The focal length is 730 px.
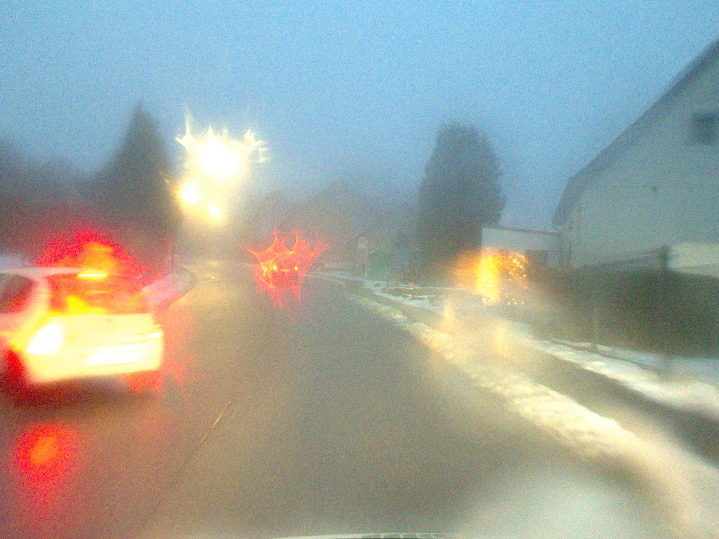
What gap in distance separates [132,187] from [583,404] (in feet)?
151

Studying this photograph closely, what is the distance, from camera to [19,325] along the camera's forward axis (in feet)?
25.8

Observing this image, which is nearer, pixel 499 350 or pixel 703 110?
pixel 499 350

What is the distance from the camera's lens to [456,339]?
14135 mm

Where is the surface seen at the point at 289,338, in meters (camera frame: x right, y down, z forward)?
(-1.44, 1.35, 14.93)

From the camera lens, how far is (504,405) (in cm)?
830

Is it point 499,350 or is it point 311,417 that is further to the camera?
point 499,350

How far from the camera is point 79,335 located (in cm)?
770

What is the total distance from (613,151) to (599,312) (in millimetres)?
12154

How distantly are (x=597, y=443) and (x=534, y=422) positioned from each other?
3.77 ft

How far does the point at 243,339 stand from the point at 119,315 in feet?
21.8

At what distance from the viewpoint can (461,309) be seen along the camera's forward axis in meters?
22.9

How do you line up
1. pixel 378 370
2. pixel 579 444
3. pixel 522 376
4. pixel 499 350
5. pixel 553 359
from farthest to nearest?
pixel 499 350
pixel 553 359
pixel 378 370
pixel 522 376
pixel 579 444

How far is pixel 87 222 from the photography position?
28671mm

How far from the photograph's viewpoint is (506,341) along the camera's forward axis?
15.2 meters

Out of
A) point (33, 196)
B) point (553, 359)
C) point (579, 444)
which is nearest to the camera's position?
point (579, 444)

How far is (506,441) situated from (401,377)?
351cm

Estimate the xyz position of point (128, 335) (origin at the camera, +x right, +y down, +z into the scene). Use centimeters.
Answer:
(-253, 69, 803)

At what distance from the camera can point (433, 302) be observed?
27.2 m

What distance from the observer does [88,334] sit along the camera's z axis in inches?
305

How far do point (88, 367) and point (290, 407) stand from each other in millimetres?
2153

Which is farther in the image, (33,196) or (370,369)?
(33,196)

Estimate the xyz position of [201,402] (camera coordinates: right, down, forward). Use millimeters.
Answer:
(-1776, 1421, 8215)
